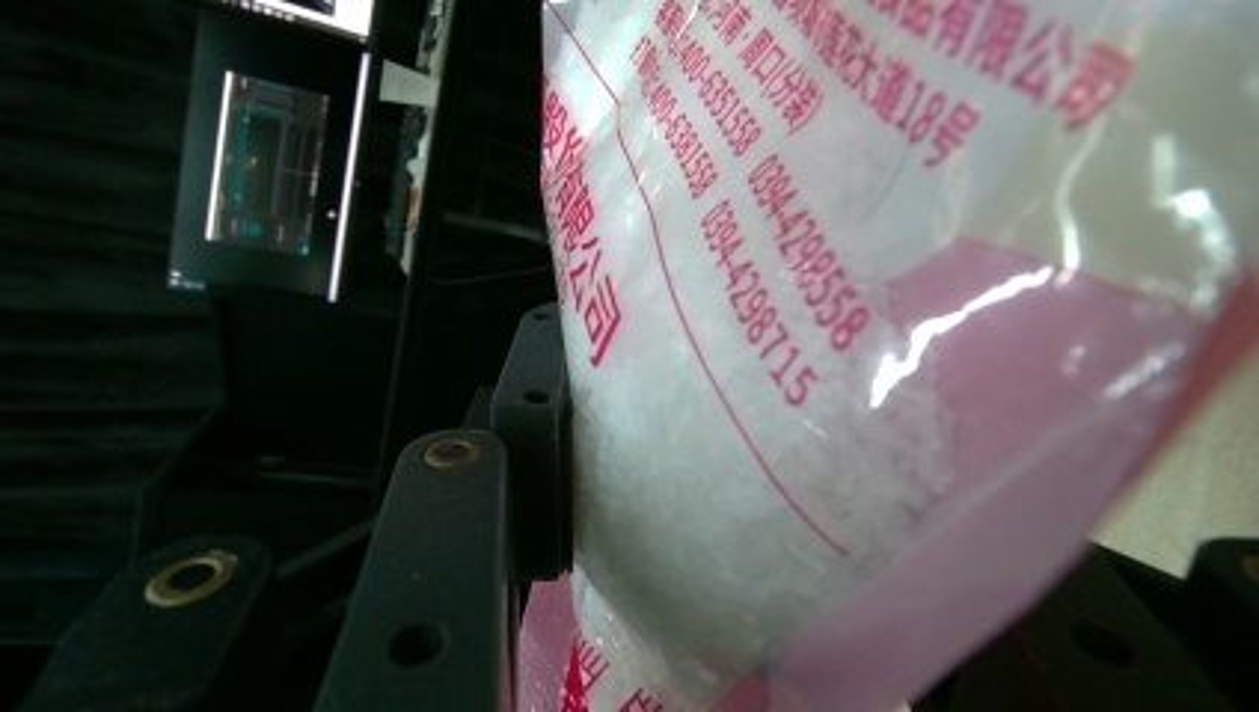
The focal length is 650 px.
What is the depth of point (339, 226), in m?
1.935
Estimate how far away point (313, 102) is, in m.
1.832
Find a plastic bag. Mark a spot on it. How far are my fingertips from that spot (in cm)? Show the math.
Where the fingertips would meet: pixel (684, 399), depth ≈ 11.4 cm
Plastic bag: pixel (904, 206), depth ≈ 6.3 cm
Ahead = object depth - fingertip depth = 6.3 - 11.4 = -5.1 cm
Right of the fingertips ≈ 1.7 cm
Down from the fingertips ≈ -2.2 cm
Straight-line distance = √(ahead² + right² + down²) = √((-5.1)² + 1.7² + (-2.2)²) = 5.8 cm
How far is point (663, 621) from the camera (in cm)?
8.0
